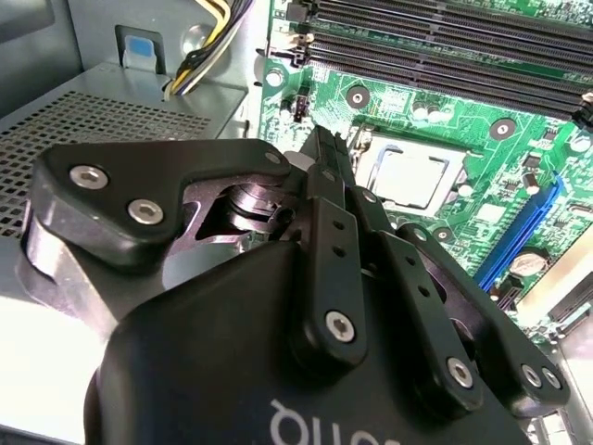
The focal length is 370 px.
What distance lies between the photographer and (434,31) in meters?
0.16

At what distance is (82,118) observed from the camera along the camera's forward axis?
162mm

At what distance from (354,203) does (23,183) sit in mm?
116

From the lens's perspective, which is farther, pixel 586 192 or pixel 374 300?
pixel 586 192

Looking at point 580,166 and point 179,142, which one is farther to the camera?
point 580,166

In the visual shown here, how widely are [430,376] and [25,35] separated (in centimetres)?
21.8

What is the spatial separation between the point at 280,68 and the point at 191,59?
0.142 feet

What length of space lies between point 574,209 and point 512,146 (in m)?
0.06

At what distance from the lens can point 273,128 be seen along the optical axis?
207mm

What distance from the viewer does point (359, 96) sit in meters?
0.19

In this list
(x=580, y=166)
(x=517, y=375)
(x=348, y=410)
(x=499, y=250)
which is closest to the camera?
(x=348, y=410)

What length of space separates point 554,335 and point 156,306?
31.9 cm

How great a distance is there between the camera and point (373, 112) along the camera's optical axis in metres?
0.19

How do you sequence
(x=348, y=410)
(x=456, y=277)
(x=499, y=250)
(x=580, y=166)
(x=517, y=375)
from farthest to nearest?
(x=499, y=250)
(x=580, y=166)
(x=456, y=277)
(x=517, y=375)
(x=348, y=410)

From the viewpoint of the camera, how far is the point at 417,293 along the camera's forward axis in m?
0.09

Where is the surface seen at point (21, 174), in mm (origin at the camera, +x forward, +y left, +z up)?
(128, 96, 16)

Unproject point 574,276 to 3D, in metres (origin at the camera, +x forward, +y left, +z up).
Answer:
(0.221, -0.171, -0.034)

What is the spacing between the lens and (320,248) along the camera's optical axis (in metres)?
0.09

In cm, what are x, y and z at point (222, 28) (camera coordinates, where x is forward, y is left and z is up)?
(16.0, 3.1, 8.4)

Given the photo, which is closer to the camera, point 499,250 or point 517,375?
point 517,375

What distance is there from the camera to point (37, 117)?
155 millimetres

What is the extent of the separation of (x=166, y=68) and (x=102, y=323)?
176 millimetres

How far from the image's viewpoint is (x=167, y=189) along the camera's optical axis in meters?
0.08
